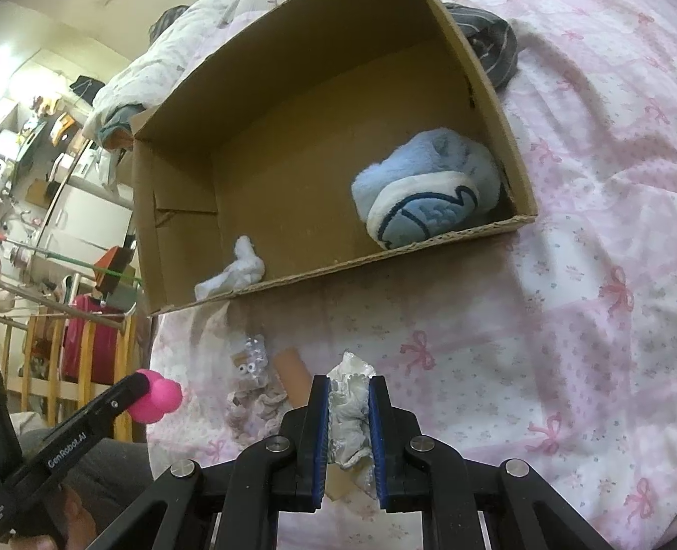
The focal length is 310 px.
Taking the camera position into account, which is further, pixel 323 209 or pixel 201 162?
pixel 201 162

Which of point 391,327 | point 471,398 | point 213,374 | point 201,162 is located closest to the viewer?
point 471,398

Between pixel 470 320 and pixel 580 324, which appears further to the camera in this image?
pixel 470 320

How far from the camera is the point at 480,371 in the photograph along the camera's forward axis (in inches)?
6.00

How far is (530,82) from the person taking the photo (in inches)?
7.69

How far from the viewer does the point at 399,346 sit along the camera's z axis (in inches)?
7.35

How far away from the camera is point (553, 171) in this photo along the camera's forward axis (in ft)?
0.564

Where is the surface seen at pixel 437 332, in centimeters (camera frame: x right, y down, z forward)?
(5.9, 3.4, 17.4)

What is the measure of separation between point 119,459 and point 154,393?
0.218 metres

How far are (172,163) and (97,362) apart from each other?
159.2 centimetres

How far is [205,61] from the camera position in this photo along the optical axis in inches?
7.07

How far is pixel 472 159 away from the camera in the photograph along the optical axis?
6.32 inches

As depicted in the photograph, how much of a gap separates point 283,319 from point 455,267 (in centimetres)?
14.0

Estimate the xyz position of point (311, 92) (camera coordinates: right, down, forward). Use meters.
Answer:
(-0.027, -0.173, 0.255)

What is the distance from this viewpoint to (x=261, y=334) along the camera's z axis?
0.832 ft

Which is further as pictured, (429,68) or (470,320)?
(429,68)

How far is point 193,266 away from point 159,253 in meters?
0.040

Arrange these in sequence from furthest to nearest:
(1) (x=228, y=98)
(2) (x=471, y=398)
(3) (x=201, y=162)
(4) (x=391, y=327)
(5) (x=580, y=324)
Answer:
(3) (x=201, y=162), (1) (x=228, y=98), (4) (x=391, y=327), (2) (x=471, y=398), (5) (x=580, y=324)

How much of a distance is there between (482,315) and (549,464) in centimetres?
9.5

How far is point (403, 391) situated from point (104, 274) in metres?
1.804

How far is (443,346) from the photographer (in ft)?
0.557

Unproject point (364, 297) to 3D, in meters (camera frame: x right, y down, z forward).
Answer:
(0.018, 0.015, 0.209)

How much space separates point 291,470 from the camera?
0.066m
